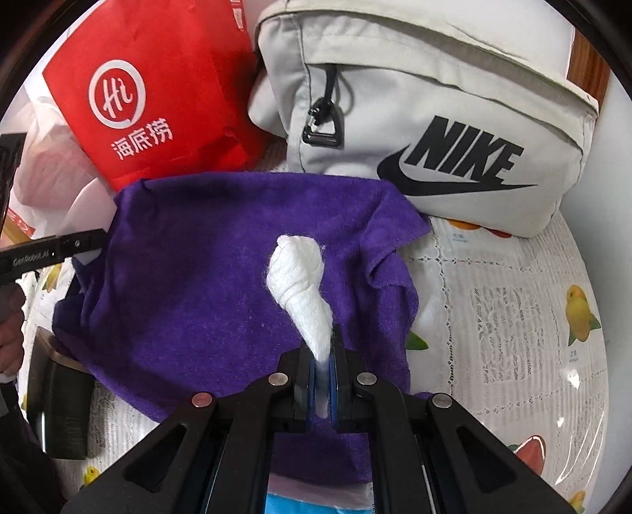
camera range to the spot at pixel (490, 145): 13 centimeters.
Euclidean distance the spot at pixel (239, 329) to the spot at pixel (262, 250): 7 centimeters.
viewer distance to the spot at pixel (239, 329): 17 centimeters.
